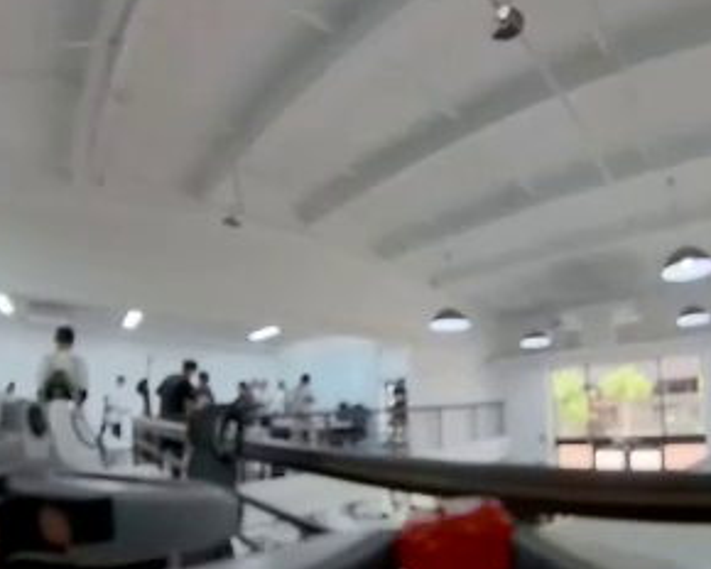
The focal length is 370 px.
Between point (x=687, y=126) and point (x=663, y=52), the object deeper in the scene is point (x=687, y=126).
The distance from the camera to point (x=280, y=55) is 3.08 metres.
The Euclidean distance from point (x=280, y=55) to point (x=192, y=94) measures 0.98 metres.
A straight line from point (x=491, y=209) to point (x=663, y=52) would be 3.14 metres long.
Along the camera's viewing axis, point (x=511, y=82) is 3.22 metres out.
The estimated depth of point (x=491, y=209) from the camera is 5.19 metres.
